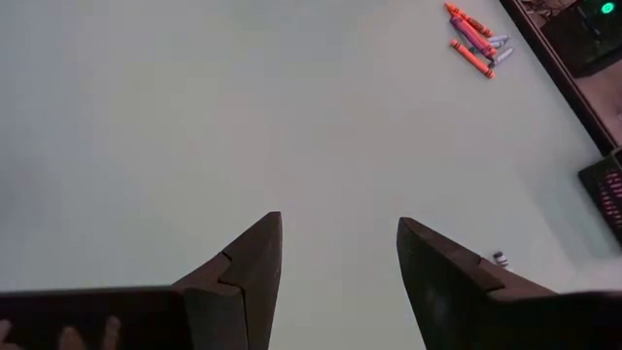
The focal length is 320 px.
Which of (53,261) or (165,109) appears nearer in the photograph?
(53,261)

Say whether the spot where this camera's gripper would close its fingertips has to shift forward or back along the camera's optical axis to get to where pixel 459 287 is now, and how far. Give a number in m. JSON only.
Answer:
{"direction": "back", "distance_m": 0.039}

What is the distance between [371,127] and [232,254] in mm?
288

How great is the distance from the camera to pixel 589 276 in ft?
1.253

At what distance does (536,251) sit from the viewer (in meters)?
0.365

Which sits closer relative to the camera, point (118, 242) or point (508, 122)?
point (118, 242)

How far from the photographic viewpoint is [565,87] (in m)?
0.516

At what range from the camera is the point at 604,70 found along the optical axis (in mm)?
2058

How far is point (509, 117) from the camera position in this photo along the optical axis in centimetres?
44.4

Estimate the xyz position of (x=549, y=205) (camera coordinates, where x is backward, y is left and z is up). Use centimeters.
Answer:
(-40.5, -30.8, -3.8)

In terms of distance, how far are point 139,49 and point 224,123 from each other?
3.81 inches

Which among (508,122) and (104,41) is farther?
(508,122)

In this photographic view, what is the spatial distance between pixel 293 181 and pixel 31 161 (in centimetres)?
18.8

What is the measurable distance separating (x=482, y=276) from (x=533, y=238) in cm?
38.1

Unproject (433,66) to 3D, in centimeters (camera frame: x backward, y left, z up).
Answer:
(-41.9, -16.1, 14.8)

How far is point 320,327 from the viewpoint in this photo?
0.798ft

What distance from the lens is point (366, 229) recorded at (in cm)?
29.1

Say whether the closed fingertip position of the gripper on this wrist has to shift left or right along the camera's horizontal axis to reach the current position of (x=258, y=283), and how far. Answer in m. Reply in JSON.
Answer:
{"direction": "left", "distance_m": 0.023}

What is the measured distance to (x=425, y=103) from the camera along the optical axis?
38.6cm

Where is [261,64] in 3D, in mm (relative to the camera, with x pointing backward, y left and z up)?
(-314, 52, 112)

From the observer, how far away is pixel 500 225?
1.176 feet

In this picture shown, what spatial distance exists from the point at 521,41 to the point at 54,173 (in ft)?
2.185

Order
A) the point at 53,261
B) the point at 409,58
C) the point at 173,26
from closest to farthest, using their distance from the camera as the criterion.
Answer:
the point at 53,261 → the point at 173,26 → the point at 409,58

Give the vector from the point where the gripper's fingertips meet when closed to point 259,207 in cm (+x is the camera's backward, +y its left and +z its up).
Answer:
(-15.2, 5.6, -0.7)

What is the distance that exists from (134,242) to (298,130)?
0.547 feet

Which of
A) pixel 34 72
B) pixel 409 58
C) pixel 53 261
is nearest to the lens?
pixel 53 261

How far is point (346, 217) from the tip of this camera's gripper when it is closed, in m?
0.181
